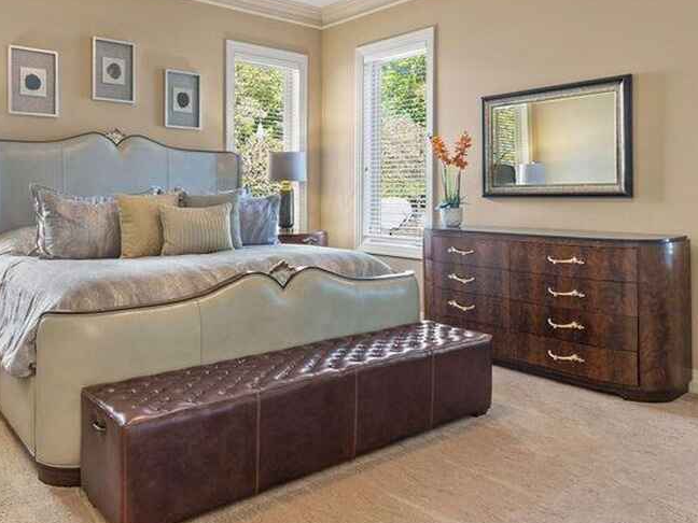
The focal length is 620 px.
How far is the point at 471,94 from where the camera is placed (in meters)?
4.64

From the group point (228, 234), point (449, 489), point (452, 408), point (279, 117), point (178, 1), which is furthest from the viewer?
point (279, 117)

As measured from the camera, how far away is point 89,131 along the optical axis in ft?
14.1

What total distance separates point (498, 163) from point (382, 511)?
289 cm

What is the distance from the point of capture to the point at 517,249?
3.85m

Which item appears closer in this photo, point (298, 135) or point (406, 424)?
point (406, 424)

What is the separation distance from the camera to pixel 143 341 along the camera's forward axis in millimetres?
2361

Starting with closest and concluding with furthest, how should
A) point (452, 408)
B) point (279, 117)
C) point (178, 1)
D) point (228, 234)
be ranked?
point (452, 408)
point (228, 234)
point (178, 1)
point (279, 117)

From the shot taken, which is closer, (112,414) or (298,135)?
(112,414)

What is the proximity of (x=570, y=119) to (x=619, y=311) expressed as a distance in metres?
1.34

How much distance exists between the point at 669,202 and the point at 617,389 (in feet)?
3.64

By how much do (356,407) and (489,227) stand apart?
2280 mm

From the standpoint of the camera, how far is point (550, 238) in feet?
12.2

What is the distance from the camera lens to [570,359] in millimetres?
3704

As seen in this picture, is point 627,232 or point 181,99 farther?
point 181,99

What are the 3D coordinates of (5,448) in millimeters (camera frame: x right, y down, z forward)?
(-1477, 795, 2631)

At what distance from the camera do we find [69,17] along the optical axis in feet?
13.6

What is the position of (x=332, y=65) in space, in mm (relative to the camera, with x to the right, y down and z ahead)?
(-170, -1881, 5737)

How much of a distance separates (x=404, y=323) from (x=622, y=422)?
3.68 feet

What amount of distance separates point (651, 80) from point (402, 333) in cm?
215

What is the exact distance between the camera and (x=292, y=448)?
2371 mm

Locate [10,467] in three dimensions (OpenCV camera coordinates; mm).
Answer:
(-1356, 816, 2457)

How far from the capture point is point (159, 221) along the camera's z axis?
11.5ft
